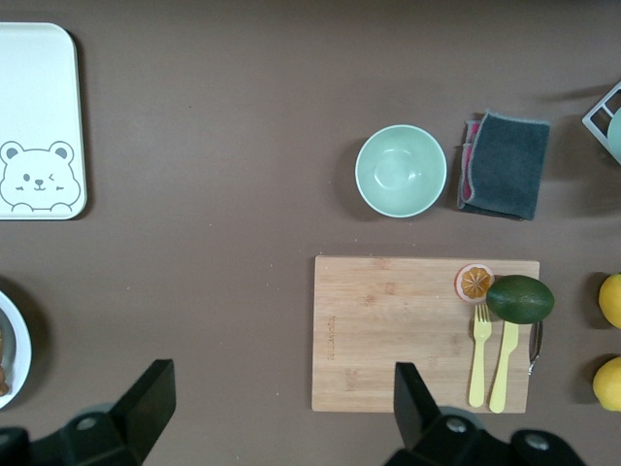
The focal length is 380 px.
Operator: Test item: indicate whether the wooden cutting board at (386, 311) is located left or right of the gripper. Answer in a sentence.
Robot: Aligning the TCP with the wooden cutting board requires a shift to the right.
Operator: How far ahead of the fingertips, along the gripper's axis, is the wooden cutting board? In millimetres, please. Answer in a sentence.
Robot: The along-axis distance from the fingertips to the wooden cutting board works out to 377 millimetres.
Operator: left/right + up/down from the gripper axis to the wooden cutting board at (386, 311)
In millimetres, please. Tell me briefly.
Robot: Shift 123 millimetres right and 97 millimetres down.
